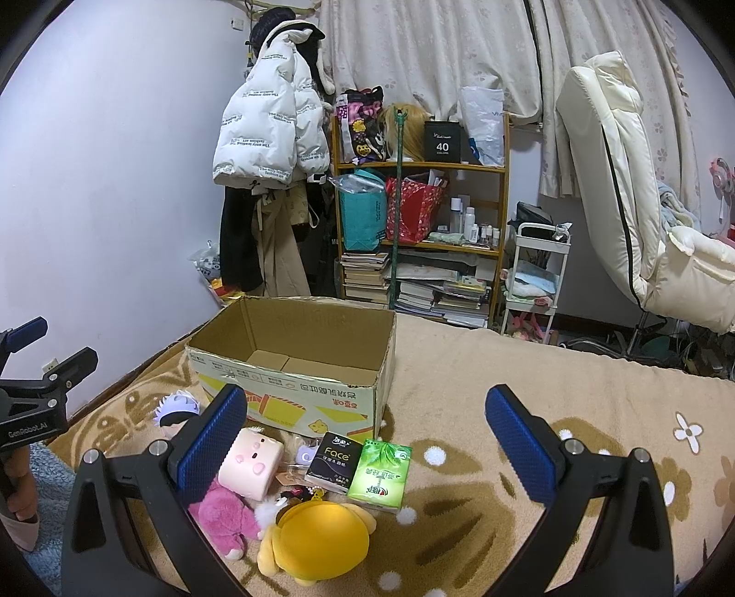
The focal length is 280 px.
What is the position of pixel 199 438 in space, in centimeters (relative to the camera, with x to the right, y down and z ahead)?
(-5.0, 4.0, 6.7)

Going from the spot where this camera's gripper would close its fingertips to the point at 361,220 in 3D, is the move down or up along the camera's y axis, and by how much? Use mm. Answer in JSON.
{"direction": "up", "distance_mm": 373}

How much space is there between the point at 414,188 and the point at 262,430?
97.0 centimetres

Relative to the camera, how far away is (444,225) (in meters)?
1.190

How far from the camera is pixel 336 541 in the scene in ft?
0.588

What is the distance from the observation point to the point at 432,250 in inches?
45.64

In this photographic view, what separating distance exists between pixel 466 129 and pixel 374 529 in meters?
1.194

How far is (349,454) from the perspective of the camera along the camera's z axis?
0.280m

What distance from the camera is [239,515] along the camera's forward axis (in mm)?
201

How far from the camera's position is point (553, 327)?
4.172 feet

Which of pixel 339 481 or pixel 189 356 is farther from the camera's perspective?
pixel 189 356

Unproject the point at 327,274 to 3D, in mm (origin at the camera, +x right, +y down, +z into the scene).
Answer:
(-183, -144, 1328)

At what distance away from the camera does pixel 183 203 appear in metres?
1.046

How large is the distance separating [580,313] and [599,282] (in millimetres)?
199

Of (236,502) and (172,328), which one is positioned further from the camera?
(172,328)

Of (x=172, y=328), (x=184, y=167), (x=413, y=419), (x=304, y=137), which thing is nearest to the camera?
(x=413, y=419)

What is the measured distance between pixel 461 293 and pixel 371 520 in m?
1.050

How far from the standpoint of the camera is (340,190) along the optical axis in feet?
3.491

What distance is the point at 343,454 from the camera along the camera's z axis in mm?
279

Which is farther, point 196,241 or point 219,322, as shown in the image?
point 196,241

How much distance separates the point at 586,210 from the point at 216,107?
1.739m

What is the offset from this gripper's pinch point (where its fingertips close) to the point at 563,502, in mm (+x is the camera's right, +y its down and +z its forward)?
(45, 10, -87)

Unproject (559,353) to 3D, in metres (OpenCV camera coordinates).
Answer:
(0.374, 0.095, 0.452)

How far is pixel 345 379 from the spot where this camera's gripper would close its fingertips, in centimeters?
29.9

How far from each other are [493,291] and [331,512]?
1.091 m

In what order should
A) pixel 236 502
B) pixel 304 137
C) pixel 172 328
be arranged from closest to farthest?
pixel 236 502 → pixel 304 137 → pixel 172 328

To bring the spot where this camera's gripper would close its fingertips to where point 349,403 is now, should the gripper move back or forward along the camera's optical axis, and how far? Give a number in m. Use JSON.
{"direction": "forward", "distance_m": 0.141}
